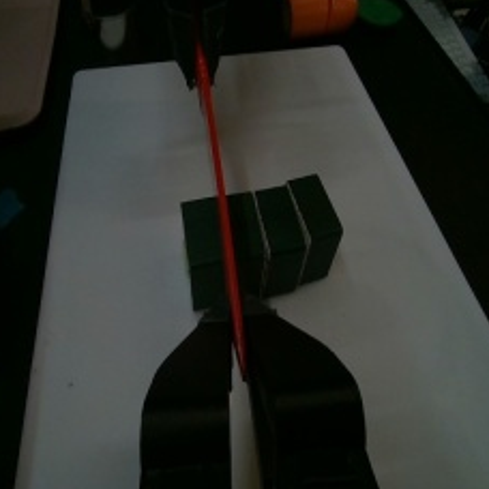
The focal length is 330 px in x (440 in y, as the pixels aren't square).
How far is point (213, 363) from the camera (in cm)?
8.6
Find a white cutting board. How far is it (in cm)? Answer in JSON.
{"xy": [123, 254], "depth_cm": 22.8}
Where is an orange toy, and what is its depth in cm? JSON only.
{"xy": [320, 3], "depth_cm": 34.3}
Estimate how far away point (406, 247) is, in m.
0.233
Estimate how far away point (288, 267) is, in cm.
19.1
